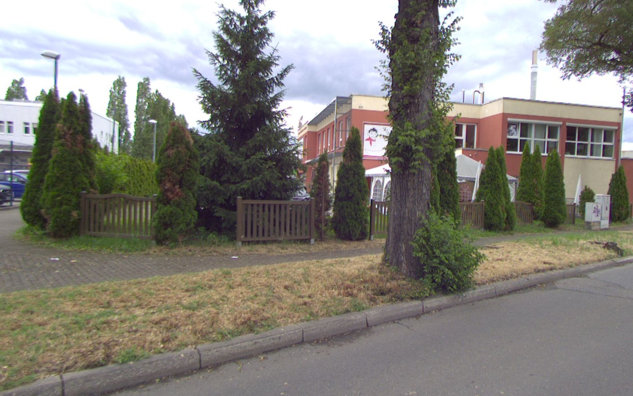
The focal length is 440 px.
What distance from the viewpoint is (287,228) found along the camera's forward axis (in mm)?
10645

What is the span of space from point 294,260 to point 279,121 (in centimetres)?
541

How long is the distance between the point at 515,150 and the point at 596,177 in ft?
19.3

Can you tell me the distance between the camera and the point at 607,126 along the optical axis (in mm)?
27318

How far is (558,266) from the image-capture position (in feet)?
29.2

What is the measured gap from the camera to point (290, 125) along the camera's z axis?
43.7ft

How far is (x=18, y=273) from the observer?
275 inches

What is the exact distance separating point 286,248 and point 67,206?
16.4ft

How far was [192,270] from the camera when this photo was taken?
24.7 feet

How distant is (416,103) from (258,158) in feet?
19.7

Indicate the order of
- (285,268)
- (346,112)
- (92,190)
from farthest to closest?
1. (346,112)
2. (92,190)
3. (285,268)

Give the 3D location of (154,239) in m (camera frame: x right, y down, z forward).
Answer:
(-3.55, 0.88, 9.82)

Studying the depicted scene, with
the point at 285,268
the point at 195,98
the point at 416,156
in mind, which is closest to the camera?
the point at 416,156

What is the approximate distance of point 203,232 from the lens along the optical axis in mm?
10821

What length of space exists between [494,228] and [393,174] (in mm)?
10786

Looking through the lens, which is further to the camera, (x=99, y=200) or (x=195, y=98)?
(x=195, y=98)

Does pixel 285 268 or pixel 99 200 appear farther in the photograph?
pixel 99 200

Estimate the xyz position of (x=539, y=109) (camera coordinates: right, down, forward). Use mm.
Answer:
(13629, -5188, 26306)

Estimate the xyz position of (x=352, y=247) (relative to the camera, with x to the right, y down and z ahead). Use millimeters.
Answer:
(901, 1186, 10918)

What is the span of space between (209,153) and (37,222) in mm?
4291

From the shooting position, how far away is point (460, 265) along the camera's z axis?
635cm

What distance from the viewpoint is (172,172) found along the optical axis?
9.45m

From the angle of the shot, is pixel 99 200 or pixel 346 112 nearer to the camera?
pixel 99 200
